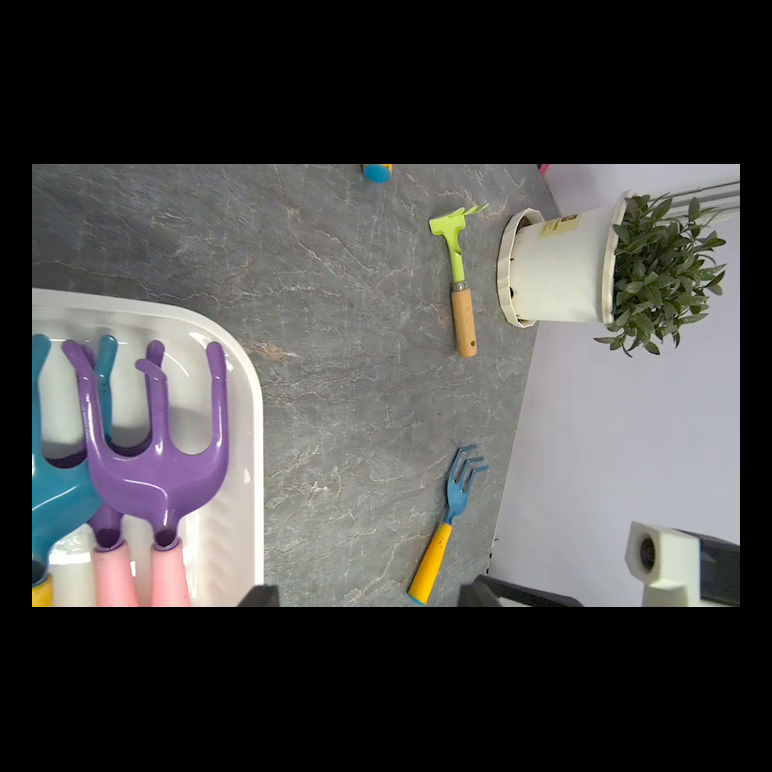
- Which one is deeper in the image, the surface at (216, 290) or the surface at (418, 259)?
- the surface at (418, 259)
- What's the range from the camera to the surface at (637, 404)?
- 61.5 centimetres
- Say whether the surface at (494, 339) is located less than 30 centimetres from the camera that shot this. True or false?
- false
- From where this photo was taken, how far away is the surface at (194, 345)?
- 19.0 centimetres
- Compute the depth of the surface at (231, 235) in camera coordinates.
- 23.7 centimetres
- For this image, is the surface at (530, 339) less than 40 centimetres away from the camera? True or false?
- false
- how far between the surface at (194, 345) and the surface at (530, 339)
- 60.5 centimetres
